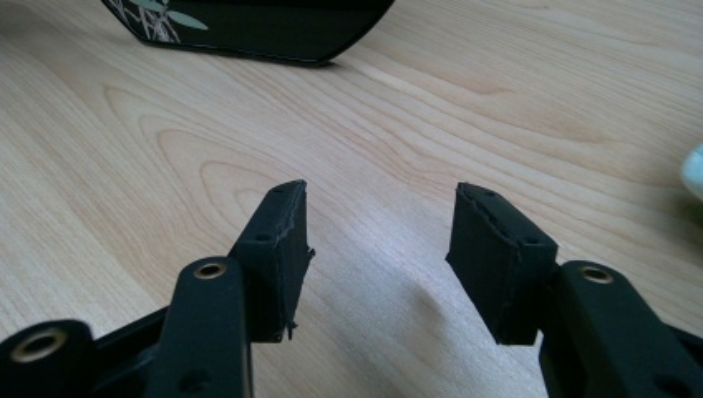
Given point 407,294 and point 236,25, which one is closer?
point 407,294

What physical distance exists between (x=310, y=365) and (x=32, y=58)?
213 millimetres

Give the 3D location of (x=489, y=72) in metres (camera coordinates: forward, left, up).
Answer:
(0.191, -0.075, 0.068)

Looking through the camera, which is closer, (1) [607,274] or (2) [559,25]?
(1) [607,274]

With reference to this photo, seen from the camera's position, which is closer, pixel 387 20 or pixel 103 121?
pixel 103 121

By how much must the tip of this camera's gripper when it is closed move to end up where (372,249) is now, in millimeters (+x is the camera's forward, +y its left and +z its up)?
(18, 1, -10)

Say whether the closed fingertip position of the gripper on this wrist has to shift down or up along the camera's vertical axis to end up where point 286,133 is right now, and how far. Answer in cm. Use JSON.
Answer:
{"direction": "up", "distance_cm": 3.8}

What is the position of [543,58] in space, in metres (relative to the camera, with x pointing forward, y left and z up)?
(0.199, -0.108, 0.079)

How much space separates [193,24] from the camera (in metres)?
0.178

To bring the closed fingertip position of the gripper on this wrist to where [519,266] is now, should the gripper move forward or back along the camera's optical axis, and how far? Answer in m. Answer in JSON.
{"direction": "back", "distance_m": 0.040}

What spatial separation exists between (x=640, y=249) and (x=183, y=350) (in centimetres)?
15.6

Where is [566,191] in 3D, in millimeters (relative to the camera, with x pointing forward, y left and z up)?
(147, -89, 4)

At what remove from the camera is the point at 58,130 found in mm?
158

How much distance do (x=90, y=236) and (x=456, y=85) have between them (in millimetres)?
174

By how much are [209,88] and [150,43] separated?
0.056m

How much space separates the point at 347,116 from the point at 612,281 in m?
0.125

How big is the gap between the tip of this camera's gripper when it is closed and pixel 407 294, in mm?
27

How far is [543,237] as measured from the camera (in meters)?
0.073

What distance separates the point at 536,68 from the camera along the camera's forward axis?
194mm

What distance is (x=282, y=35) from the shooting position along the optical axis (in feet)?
0.571

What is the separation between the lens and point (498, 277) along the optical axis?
0.256 feet

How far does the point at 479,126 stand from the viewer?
16.7 centimetres

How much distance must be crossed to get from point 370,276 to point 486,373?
0.046 m

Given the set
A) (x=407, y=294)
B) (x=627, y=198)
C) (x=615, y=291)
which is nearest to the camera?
(x=615, y=291)

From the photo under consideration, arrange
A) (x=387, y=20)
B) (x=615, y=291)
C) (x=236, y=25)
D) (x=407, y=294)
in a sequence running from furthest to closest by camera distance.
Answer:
(x=387, y=20), (x=236, y=25), (x=407, y=294), (x=615, y=291)

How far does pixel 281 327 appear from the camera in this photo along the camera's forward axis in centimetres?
7.7

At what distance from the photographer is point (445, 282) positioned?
0.124 metres
